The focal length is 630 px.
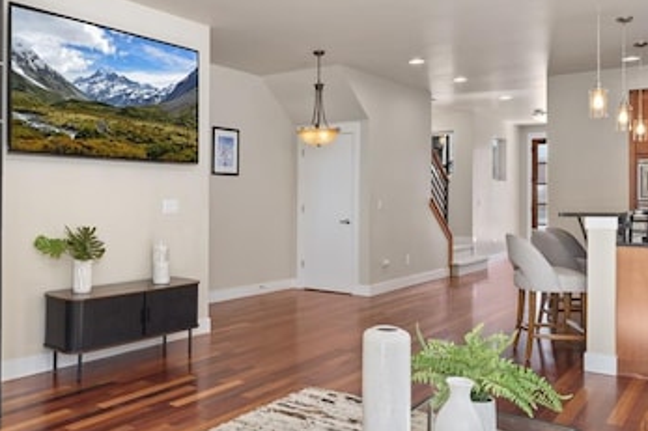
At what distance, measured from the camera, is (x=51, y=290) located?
4.09 metres

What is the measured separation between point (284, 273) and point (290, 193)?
1022mm

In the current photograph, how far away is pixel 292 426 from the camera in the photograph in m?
3.26

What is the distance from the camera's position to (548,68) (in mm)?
7264

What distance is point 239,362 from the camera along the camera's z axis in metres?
4.48

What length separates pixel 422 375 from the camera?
1996 millimetres

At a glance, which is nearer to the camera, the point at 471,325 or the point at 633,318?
the point at 633,318

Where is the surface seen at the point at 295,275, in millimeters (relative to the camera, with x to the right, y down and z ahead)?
(-381, 762, 8209)

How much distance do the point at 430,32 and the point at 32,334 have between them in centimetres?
401

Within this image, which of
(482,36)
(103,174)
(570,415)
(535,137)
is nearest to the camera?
(570,415)

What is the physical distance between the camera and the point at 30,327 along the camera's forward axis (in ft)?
13.0

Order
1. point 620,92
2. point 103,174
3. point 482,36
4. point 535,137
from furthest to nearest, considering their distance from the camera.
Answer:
point 535,137
point 620,92
point 482,36
point 103,174

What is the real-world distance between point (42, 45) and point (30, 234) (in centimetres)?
122

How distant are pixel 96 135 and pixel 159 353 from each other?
5.45 ft

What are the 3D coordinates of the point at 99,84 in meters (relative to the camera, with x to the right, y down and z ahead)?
(-1.58, -0.92, 4.30)

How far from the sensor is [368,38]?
19.0 ft

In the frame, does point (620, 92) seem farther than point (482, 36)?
Yes

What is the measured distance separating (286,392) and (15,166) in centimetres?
220

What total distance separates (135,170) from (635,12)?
4.01m

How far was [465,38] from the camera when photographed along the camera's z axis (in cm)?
582

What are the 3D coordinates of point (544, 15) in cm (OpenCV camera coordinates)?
(170, -156, 508)

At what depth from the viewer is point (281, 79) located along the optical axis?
291 inches

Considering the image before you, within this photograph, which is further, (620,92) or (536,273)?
(620,92)
